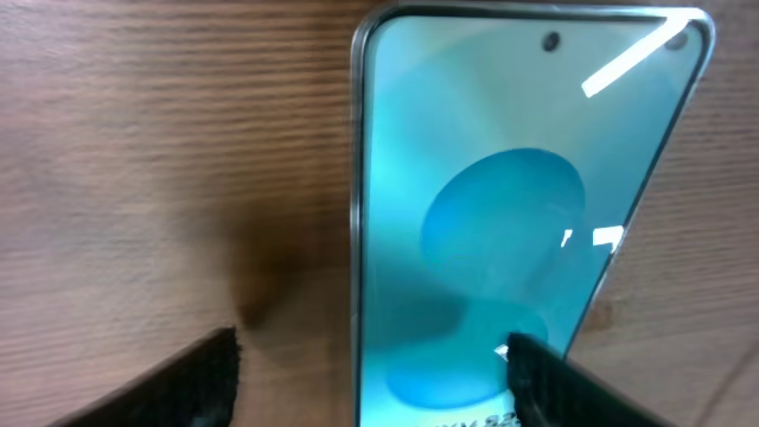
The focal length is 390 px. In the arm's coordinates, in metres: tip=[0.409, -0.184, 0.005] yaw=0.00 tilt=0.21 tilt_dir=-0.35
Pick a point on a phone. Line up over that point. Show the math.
Phone: pixel (520, 99)
Where the gripper would land: (370, 325)
Error right in the picture ~ 0.030 m
Error up in the picture ~ 0.059 m
Picture right, in the arm's axes = (cos(yaw), sin(yaw)) = (cos(0.00), sin(0.00)) = (1.000, 0.000)
Picture up, in the arm's axes = (-sin(yaw), cos(yaw)) = (0.000, 1.000)
Move = error right * picture right + error up * picture up = 0.030 * (1.000, 0.000) + 0.059 * (0.000, 1.000) = (0.030, 0.059) m
New position = tip + move = (0.409, -0.184) + (0.030, 0.059) = (0.439, -0.125) m
Distance to move = sqrt(0.030**2 + 0.059**2) = 0.066 m
Lined up before the move (within 0.02 m)? 0.066 >= 0.02, so no
